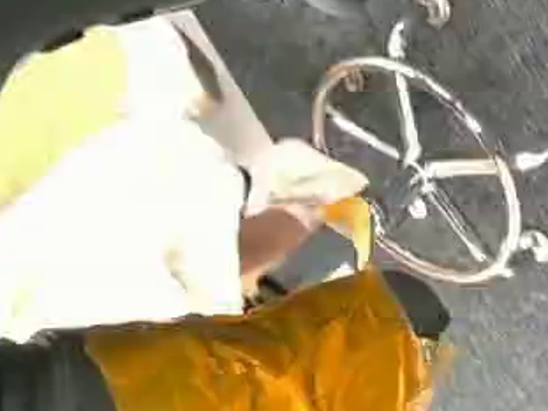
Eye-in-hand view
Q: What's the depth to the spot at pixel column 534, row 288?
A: 98.6 cm.
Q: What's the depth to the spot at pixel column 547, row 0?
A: 73.8 cm.
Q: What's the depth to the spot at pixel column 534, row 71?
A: 79.7 cm.
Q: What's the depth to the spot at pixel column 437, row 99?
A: 88.4 cm.
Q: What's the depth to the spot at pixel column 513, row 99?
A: 84.2 cm.
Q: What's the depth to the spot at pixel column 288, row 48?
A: 110.4 cm.
